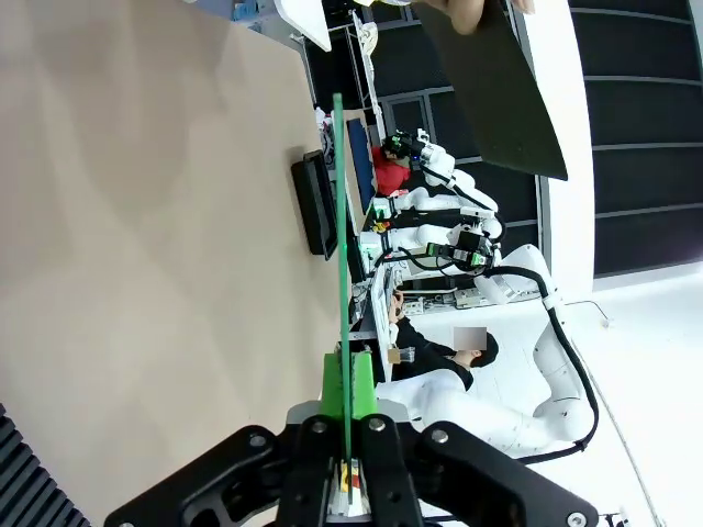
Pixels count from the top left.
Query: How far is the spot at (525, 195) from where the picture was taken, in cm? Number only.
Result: 449.8
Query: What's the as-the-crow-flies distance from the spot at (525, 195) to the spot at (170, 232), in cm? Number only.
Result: 484.8
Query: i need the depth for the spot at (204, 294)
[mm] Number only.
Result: 356
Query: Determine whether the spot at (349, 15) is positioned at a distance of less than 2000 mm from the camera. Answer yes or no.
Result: No
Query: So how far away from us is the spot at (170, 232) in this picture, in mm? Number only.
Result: 314
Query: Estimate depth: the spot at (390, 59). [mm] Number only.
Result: 4109
